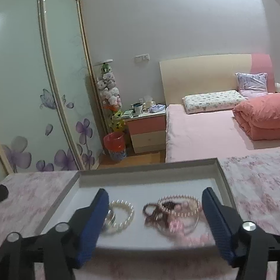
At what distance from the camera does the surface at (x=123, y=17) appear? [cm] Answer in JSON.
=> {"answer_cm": 188.9}
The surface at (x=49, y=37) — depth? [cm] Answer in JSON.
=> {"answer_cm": 135.6}
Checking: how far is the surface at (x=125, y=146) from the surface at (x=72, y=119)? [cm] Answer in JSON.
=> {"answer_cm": 71.1}
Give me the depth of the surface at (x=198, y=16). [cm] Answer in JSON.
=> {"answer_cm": 174.5}
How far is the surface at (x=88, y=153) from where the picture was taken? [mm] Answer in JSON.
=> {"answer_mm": 1954}
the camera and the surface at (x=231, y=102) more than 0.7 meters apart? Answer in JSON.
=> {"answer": true}
